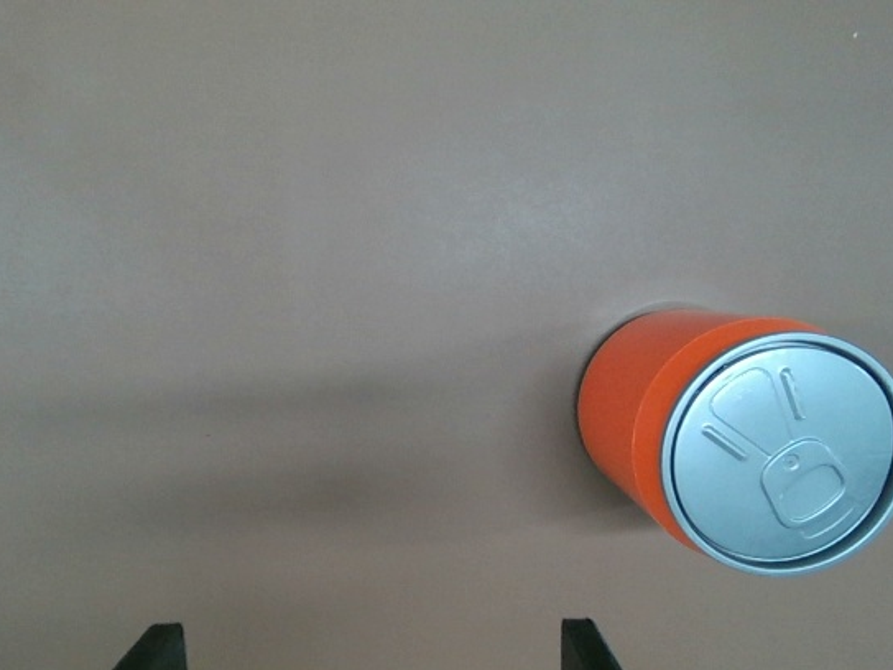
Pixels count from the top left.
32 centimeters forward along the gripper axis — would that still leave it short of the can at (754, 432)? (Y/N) N
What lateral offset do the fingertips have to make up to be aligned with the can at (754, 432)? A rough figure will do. Right: 23 centimeters
